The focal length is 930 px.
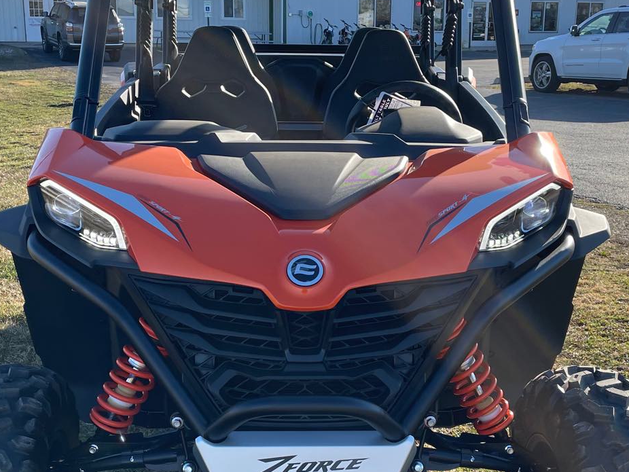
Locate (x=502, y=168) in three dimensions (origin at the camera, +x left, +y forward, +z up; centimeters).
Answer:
(-54, 266, 19)

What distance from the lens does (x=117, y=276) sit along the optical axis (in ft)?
8.23

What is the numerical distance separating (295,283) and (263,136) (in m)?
1.55

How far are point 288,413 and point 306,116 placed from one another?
290 centimetres

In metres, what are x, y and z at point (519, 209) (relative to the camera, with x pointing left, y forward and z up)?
(-0.56, 2.54, 0.07)

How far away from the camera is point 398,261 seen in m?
2.34

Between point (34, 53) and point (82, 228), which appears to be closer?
point (82, 228)

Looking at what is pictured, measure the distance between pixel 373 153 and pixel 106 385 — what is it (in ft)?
3.56

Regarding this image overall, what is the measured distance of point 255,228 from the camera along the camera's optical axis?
93.2 inches

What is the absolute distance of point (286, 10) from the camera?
3827cm

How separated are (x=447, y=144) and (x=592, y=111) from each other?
1464 cm

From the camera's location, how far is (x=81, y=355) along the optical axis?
10.6ft

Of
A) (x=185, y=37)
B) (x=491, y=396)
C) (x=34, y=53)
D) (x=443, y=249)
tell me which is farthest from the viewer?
(x=34, y=53)

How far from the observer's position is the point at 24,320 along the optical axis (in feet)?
18.4

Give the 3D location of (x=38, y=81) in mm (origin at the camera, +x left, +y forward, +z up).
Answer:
(6443, 21991, 3595)

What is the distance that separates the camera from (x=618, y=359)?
5158 mm

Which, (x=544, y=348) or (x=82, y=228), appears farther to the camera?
(x=544, y=348)

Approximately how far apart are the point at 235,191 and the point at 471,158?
730 millimetres

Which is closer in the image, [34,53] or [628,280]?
[628,280]

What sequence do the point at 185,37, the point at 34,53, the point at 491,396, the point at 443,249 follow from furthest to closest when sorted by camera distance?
1. the point at 34,53
2. the point at 185,37
3. the point at 491,396
4. the point at 443,249

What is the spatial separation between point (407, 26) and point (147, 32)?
3.05 meters

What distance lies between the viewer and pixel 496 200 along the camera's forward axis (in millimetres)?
2487

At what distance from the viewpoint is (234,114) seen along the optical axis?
3741mm
